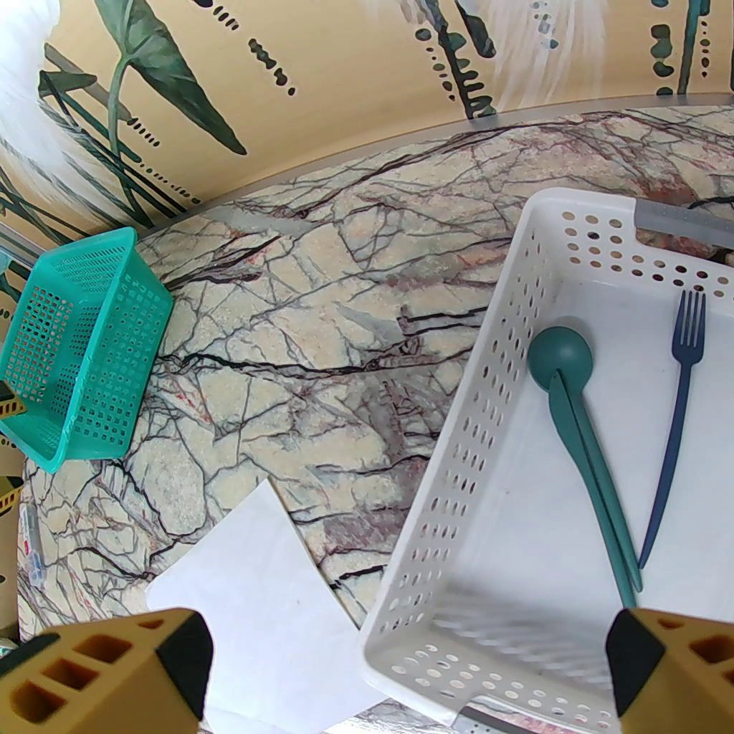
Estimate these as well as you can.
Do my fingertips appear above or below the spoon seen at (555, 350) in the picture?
below
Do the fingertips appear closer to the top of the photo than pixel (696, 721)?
yes
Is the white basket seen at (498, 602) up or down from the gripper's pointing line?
down
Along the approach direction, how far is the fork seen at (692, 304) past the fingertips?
20.6 centimetres
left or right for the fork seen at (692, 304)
right
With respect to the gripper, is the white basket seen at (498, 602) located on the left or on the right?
right
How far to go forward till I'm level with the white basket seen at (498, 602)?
11.9 centimetres
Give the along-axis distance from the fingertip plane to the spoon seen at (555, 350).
21.0 centimetres
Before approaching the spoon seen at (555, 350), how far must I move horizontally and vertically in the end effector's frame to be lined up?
right by 8.7 centimetres and down by 3.9 centimetres
